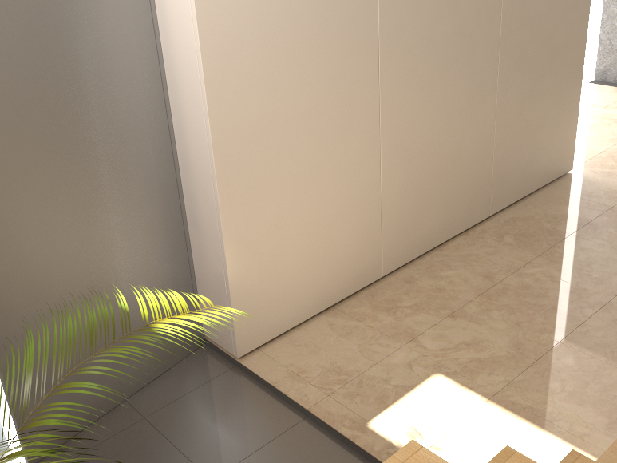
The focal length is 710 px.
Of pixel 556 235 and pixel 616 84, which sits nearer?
pixel 556 235

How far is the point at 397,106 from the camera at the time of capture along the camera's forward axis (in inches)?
112

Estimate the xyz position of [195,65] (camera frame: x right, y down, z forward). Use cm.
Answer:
(-35, -52, 218)

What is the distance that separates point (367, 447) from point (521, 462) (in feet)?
3.58

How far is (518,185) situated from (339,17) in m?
1.64

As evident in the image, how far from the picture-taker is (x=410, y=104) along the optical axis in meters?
2.90

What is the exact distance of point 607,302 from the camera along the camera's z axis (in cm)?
287

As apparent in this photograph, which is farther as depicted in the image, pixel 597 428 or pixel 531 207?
pixel 531 207

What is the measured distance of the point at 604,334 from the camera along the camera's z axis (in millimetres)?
2681

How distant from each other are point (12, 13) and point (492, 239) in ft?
7.71

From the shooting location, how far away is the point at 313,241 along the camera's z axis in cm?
274

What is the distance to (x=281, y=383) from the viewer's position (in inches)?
99.5

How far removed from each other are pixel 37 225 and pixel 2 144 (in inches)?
10.8

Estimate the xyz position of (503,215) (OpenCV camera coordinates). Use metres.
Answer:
(0.98, -0.08, 3.61)

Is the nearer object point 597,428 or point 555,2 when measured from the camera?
point 597,428

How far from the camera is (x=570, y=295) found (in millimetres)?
2928

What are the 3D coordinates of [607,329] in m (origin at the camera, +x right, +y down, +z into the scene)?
(1.12, 0.37, 2.71)

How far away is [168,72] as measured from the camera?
90.9 inches

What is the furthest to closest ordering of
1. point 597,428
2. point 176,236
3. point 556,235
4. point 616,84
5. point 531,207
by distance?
point 616,84, point 531,207, point 556,235, point 176,236, point 597,428

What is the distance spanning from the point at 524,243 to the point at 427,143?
2.36ft

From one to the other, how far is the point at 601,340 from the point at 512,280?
49 cm

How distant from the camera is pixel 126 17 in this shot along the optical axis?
2148 mm

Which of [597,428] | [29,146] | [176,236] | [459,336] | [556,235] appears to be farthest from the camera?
[556,235]
